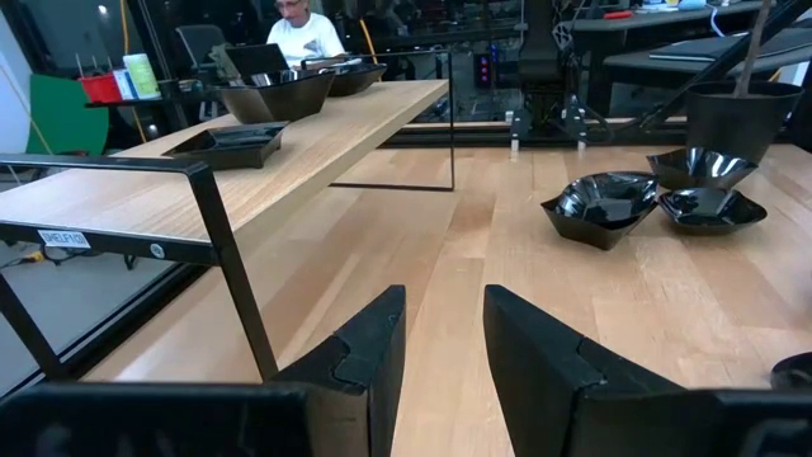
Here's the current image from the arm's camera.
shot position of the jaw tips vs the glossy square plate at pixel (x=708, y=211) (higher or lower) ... lower
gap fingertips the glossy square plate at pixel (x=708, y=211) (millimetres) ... 408
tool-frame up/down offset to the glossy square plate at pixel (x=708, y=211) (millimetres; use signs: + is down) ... 62
